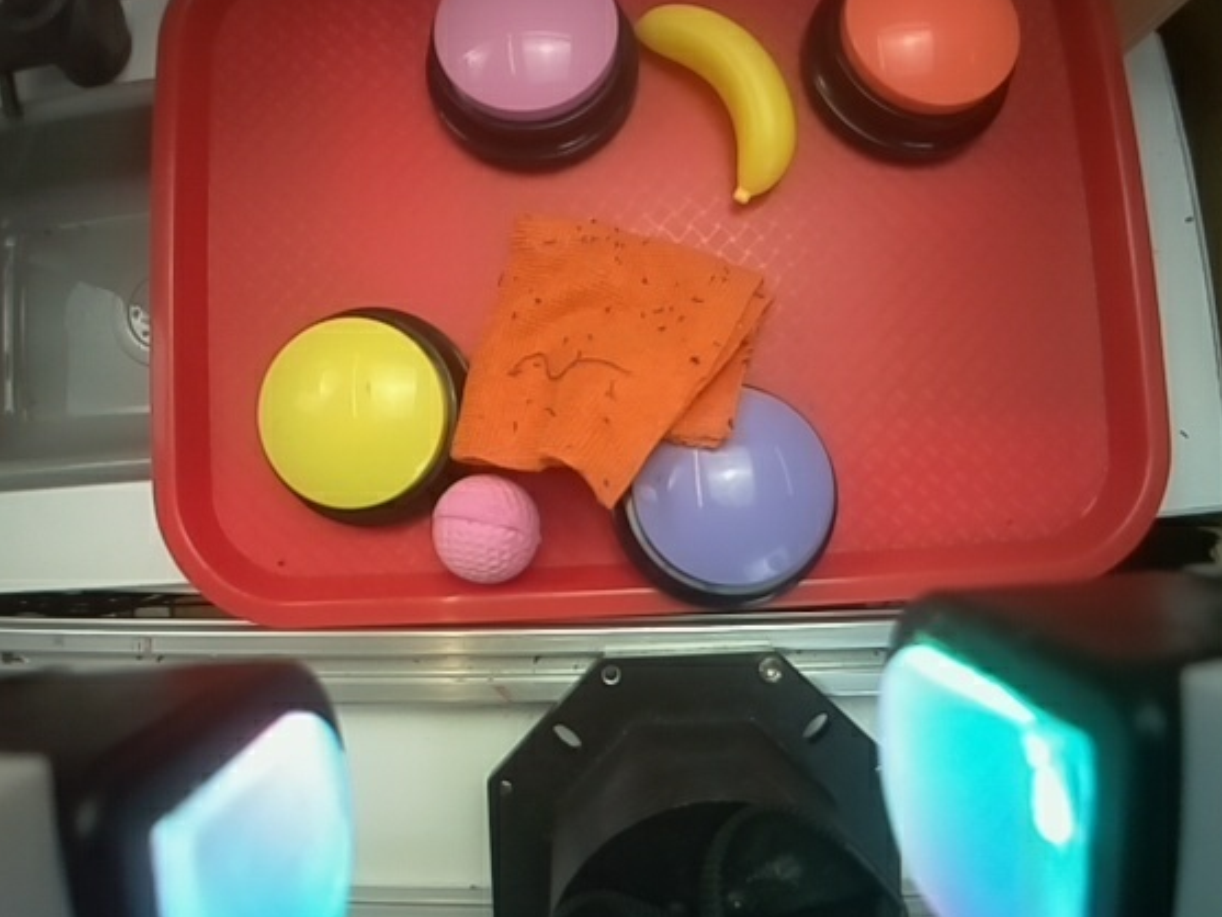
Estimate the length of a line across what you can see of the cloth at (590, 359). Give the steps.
Actual span ≈ 9.8 cm
Opposite edges: (489, 327), (736, 405)
Span in the image = √((736 - 489)² + (405 - 327)²) = 259 px
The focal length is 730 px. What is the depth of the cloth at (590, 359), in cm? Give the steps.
Distance = focal length × actual span / span in the image = 730 × 9.8 / 259 = 27.6 cm
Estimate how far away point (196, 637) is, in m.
0.296
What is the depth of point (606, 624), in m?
0.287
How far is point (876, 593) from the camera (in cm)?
28.4
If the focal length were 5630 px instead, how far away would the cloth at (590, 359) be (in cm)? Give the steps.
Distance = focal length × actual span / span in the image = 5630 × 9.8 / 259 = 213.0 cm
